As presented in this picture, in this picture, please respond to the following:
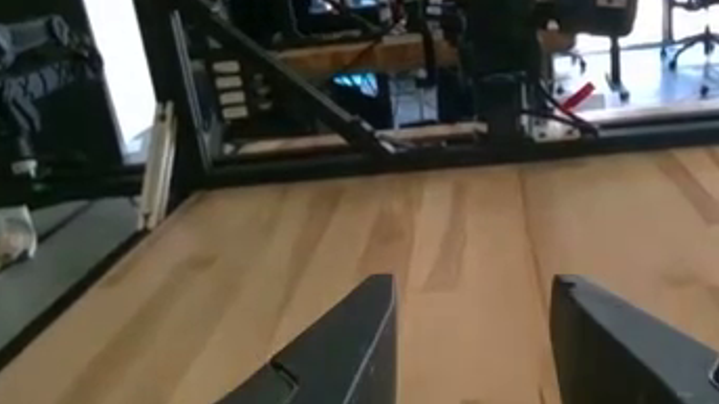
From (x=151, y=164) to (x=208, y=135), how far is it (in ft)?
0.29

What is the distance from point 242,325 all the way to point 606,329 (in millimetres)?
434

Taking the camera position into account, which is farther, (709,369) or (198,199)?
(198,199)

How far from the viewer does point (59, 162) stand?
875mm

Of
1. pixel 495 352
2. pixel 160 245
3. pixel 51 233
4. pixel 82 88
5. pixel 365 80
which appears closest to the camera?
pixel 495 352

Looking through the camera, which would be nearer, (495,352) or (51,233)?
(495,352)

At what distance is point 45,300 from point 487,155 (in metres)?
0.45

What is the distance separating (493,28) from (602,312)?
50.1 cm

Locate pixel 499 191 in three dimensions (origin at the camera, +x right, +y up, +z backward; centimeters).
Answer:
(14.1, 1.1, -67.0)

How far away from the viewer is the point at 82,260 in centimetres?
65.1

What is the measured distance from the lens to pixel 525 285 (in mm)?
485

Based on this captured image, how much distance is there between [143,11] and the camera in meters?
0.73

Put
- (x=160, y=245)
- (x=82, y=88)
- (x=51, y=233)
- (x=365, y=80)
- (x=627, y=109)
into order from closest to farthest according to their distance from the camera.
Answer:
(x=160, y=245) → (x=51, y=233) → (x=627, y=109) → (x=82, y=88) → (x=365, y=80)

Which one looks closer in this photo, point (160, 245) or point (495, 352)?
point (495, 352)

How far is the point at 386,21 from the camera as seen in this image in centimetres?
180.3

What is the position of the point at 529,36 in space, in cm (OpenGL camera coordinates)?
(14.4, 13.9, -56.3)

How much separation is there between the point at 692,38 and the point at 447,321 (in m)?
4.49

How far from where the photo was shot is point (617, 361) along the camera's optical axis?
7.8cm

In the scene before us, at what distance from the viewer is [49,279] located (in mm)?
618

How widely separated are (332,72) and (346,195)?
3.276ft

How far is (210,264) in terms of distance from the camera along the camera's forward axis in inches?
23.82

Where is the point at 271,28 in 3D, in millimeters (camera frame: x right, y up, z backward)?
(-230, 466, -1853)

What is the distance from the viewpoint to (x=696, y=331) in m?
0.40
